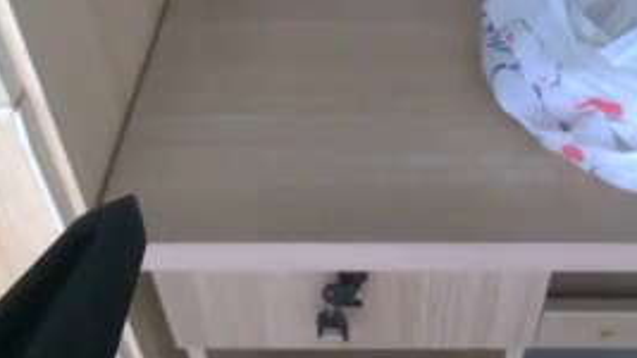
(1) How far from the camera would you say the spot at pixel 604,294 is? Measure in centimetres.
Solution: 59.8 cm.
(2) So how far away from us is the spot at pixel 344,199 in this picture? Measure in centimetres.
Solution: 55.6 cm.
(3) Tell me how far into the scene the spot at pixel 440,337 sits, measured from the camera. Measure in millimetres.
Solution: 612 mm.
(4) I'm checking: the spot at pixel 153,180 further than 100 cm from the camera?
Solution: No.
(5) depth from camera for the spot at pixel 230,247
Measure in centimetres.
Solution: 53.1 cm.
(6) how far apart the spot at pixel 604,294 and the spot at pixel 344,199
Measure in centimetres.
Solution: 22.3 cm.
